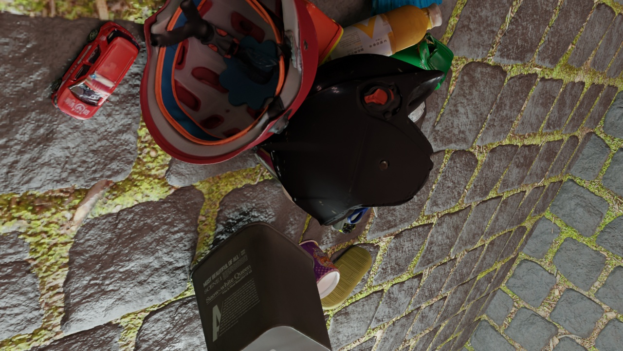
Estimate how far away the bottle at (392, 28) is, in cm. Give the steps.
Edge pixels: (330, 54), (441, 16)
Actual size: about 19.1 cm
Size in the image = sqrt((441 - 330)^2 + (54 - 16)^2) = 117 px
Focal length: about 450 px
Depth = focal length * actual size / size in the image = 450 * 19.1 / 117 = 73.5 cm
